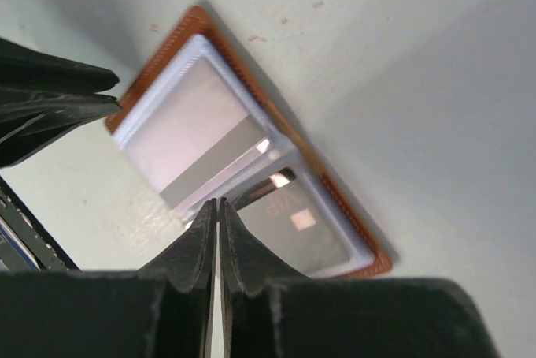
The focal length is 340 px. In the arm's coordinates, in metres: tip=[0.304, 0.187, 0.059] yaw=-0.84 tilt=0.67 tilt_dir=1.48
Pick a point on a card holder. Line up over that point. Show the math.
Card holder: pixel (253, 153)
Going straight down, the gripper lands at: (246, 180)
Error right in the image ≈ 0.003 m
Error up in the image ≈ 0.015 m
Image right, in the arm's axes = (cos(yaw), sin(yaw)) = (cos(-0.84), sin(-0.84)) = (0.667, -0.745)
Image up, in the arm's axes = (-sin(yaw), cos(yaw)) = (0.745, 0.667)
Move = error right × image right + error up × image up = 0.003 × (0.667, -0.745) + 0.015 × (0.745, 0.667) = (0.013, 0.008) m
Goal = tip + move = (0.304, 0.187) + (0.013, 0.008) = (0.317, 0.195) m
Length of the move = √(0.013² + 0.008²) = 0.015 m
Lined up already (within 0.02 m)? 0.015 < 0.02, so yes
